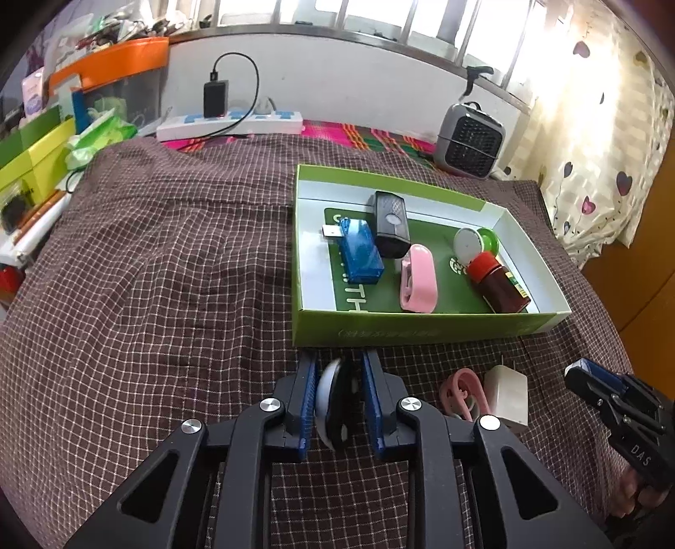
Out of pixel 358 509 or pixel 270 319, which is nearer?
pixel 358 509

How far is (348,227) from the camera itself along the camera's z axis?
0.602 ft

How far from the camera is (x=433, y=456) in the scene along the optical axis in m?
0.05

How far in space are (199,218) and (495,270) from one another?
0.24 m

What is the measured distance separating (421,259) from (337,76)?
1.641ft

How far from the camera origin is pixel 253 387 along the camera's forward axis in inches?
4.86

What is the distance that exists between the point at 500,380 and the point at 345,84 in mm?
583

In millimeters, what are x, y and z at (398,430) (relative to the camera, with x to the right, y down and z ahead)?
(19, 44, 70)

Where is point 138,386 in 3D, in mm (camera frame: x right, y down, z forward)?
(-109, 55, 105)

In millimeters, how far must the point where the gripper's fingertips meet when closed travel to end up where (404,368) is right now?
45

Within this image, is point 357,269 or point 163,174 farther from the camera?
point 163,174

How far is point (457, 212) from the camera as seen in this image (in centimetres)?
24.9

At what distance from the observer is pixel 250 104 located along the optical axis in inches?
17.68

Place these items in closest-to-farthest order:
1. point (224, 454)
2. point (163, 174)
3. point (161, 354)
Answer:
point (224, 454) → point (161, 354) → point (163, 174)

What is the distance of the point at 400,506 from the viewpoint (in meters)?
0.09

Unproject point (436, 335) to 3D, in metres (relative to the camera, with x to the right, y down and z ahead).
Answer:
(0.058, 0.028, 0.142)

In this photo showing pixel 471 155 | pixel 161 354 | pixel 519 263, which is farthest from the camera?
pixel 471 155

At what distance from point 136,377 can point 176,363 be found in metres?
0.03

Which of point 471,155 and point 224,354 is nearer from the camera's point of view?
point 224,354

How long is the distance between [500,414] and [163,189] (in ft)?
1.03

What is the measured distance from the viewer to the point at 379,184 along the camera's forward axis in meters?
0.22

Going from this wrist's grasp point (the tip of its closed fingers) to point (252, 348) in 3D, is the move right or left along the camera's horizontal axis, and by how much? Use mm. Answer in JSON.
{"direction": "left", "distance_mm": 46}

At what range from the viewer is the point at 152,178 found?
19.6 cm

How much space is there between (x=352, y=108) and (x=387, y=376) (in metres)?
0.57

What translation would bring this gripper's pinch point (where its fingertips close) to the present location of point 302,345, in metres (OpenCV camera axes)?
(-0.018, -0.004, 0.005)

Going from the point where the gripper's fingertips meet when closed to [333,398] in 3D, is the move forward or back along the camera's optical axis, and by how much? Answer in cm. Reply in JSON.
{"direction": "back", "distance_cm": 3.0}

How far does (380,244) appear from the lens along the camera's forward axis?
18.3 cm
